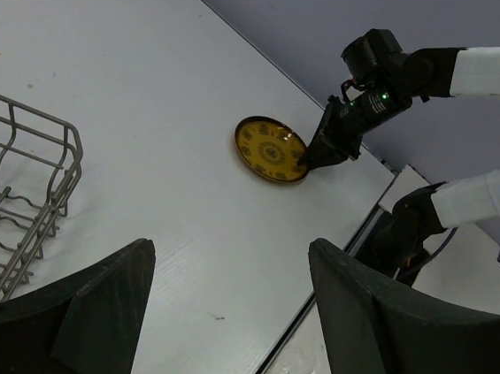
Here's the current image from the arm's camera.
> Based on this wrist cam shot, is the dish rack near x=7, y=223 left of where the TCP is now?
yes
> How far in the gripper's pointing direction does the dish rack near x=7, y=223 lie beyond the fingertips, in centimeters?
about 14.2 cm
